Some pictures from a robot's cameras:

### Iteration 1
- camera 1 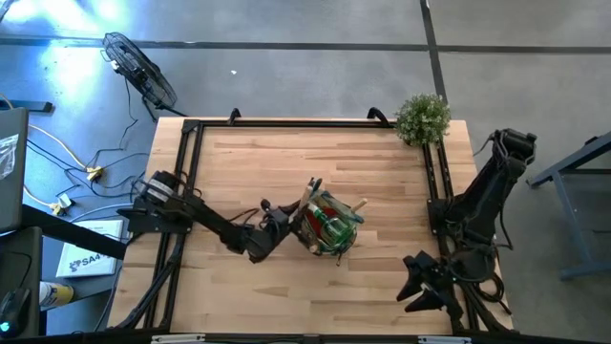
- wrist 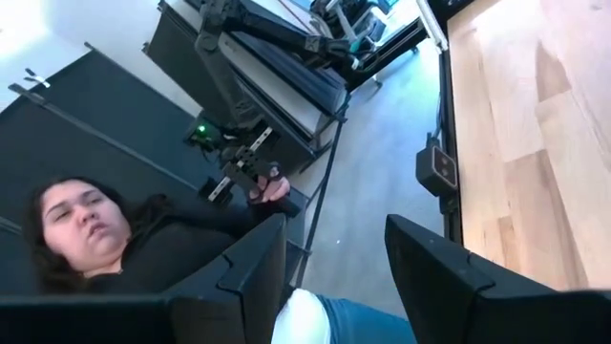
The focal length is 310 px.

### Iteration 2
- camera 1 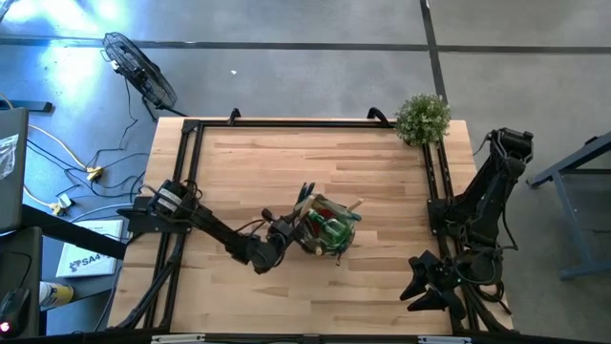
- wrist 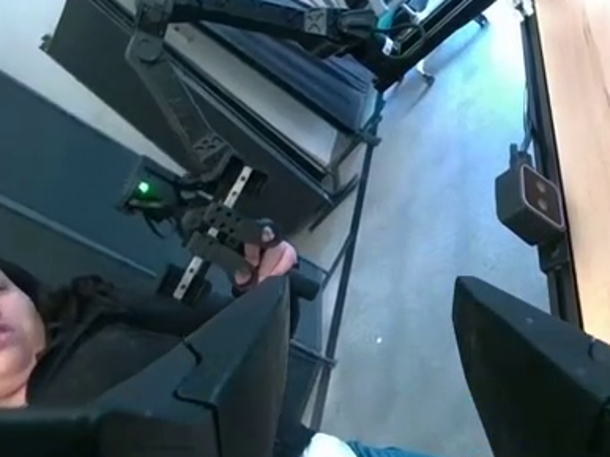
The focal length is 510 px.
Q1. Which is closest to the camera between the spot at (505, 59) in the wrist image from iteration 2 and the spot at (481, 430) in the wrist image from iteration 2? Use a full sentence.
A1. Looking at the spot at (505, 59) in the wrist image from iteration 2 and the spot at (481, 430) in the wrist image from iteration 2, the camera sits closer to the spot at (481, 430) in the wrist image from iteration 2.

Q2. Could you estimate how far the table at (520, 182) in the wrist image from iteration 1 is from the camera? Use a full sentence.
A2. The z-distance from the camera to the table at (520, 182) in the wrist image from iteration 1 is 320 mm.

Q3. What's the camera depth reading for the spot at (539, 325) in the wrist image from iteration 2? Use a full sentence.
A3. Seen from the camera, the spot at (539, 325) in the wrist image from iteration 2 lies at a depth of 78 mm.

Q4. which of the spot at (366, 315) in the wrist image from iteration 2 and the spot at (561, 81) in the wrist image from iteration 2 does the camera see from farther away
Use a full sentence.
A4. Of the spot at (366, 315) in the wrist image from iteration 2 and the spot at (561, 81) in the wrist image from iteration 2, the more remote from the camera is the spot at (366, 315) in the wrist image from iteration 2.

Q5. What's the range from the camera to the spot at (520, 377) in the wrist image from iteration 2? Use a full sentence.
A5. The spot at (520, 377) in the wrist image from iteration 2 appears at a camera distance of 76 mm.

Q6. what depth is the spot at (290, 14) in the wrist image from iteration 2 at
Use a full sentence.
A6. In camera coordinates, the spot at (290, 14) in the wrist image from iteration 2 has a depth of 724 mm.

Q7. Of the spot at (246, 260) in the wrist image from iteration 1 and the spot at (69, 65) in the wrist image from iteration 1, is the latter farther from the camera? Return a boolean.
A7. True

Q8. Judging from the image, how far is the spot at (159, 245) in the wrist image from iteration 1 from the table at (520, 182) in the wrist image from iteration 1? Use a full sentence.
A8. Measured point to point, the spot at (159, 245) in the wrist image from iteration 1 and the table at (520, 182) in the wrist image from iteration 1 are 560 mm apart.

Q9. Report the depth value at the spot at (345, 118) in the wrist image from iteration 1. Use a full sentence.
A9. Looking through the camera, the spot at (345, 118) in the wrist image from iteration 1 is about 3023 mm away.

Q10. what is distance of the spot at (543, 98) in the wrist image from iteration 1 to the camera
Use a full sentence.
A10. The distance from the camera to the spot at (543, 98) in the wrist image from iteration 1 comes out to 355 mm.

